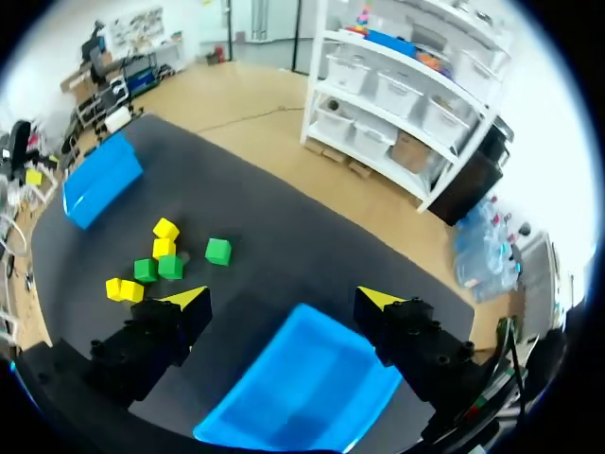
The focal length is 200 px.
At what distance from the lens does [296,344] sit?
0.780 ft

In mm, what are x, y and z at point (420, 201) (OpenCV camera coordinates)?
(1016, -148, 1329)

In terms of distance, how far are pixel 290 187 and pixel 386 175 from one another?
1.149 m

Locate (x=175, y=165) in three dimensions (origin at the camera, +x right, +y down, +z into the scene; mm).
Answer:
(-267, -130, 397)

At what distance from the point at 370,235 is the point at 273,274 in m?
0.182

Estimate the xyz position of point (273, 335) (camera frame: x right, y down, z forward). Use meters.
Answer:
(-0.023, 0.159, 0.245)

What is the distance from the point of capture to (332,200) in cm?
126.6

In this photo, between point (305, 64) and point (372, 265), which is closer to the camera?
point (372, 265)

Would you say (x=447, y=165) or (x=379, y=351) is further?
(x=447, y=165)

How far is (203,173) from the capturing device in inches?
15.25

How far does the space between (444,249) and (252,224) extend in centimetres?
144.3

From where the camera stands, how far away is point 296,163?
1414mm

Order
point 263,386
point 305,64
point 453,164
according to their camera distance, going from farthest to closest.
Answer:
1. point 305,64
2. point 453,164
3. point 263,386

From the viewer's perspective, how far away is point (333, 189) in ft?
4.304

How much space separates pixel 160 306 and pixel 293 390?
25.0cm

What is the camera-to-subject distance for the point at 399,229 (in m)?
1.190

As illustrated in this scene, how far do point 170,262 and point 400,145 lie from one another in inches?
58.33

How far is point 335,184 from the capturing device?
133.5cm

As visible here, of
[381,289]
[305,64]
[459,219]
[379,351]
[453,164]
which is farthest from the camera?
[305,64]

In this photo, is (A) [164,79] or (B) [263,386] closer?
(B) [263,386]

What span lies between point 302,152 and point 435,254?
1.245m

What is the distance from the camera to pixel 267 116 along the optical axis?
5.692 feet

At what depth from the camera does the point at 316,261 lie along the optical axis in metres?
0.309
